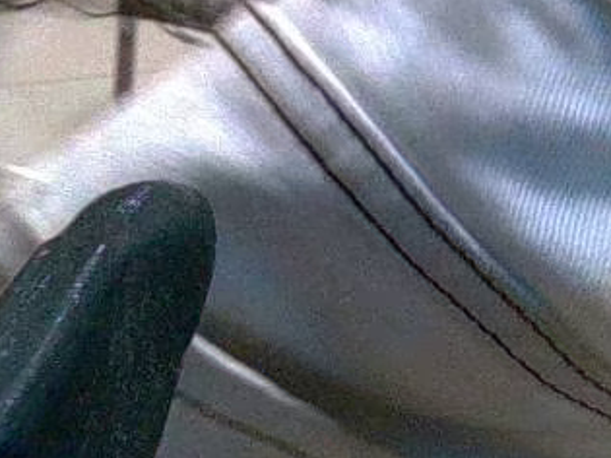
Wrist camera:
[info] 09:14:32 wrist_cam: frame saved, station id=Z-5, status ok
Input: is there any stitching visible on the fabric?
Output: yes, there is
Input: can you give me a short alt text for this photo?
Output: close-up of pale grey fabric with two lines of dark stitching and a dark rounded gripper finger beside it.
Input: how far behind point (610,113), depth-wise, is point (373,447)?
Output: 1.0 inches
Input: Please compare point (196,150) and point (64,346) and say which is nearer to the camera.
Output: point (64,346)
Input: Along the viewing direction, how far away is the denim at (580,74)?
Output: 4.3 inches
Input: Could you estimate how far point (530,148) is from the camera?
Output: 4.3 inches
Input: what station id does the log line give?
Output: Z-5
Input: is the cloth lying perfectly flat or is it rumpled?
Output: it's rumpled, with soft folds and shadows across it.
